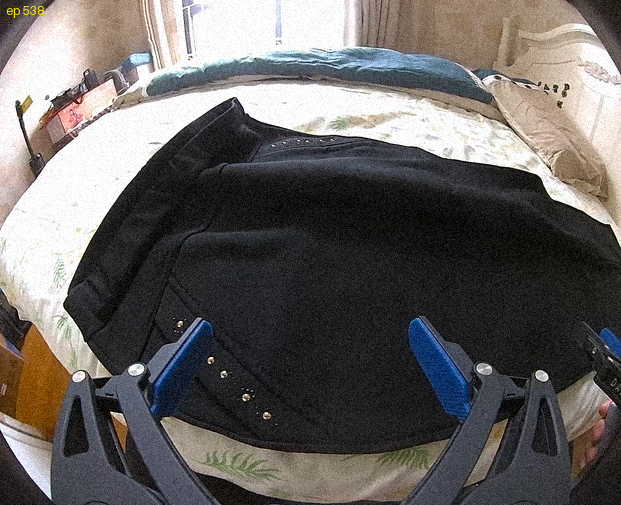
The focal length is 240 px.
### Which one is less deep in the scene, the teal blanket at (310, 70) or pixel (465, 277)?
Pixel (465, 277).

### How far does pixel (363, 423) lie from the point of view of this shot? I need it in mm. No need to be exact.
~99 millimetres.

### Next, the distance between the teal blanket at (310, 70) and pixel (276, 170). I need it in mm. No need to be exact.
~636 millimetres.

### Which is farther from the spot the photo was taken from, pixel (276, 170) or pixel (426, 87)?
Pixel (426, 87).

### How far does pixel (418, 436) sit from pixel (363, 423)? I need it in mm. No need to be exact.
~33 millimetres.

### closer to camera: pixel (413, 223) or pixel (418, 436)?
Pixel (418, 436).

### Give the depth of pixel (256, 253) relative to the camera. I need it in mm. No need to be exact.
~157 millimetres.

